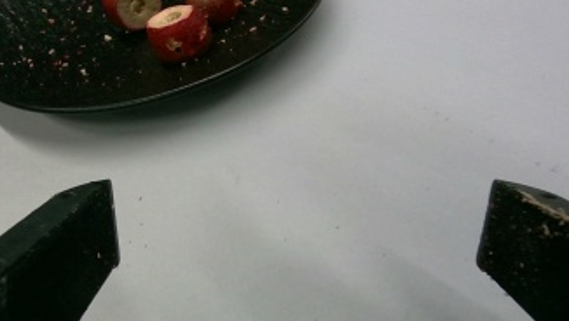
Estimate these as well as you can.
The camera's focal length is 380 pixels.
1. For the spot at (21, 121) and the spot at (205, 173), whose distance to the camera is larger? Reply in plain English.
Measured from the camera, the farther of the spot at (21, 121) and the spot at (205, 173) is the spot at (21, 121).
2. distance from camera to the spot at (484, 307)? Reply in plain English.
Seen from the camera, the spot at (484, 307) lies at a depth of 11.7 centimetres.
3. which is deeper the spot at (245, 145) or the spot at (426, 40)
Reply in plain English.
From the camera's viewpoint, the farther of the spot at (245, 145) and the spot at (426, 40) is the spot at (426, 40).
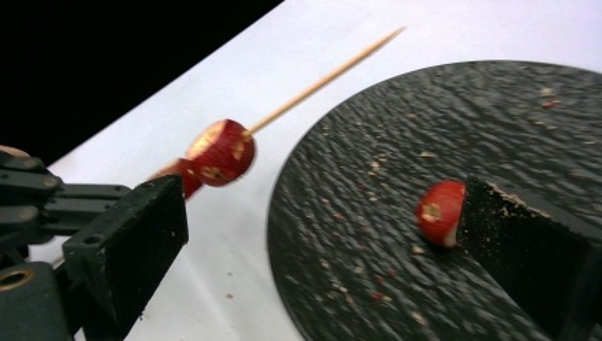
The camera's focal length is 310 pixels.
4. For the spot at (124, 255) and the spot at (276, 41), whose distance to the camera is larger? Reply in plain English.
Measured from the camera, the farther of the spot at (124, 255) and the spot at (276, 41) is the spot at (276, 41).
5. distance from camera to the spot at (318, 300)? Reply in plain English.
Seen from the camera, the spot at (318, 300) lies at a depth of 14.7 centimetres.
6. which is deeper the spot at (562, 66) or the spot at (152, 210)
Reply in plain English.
From the camera's viewpoint, the farther of the spot at (562, 66) and the spot at (152, 210) is the spot at (562, 66).
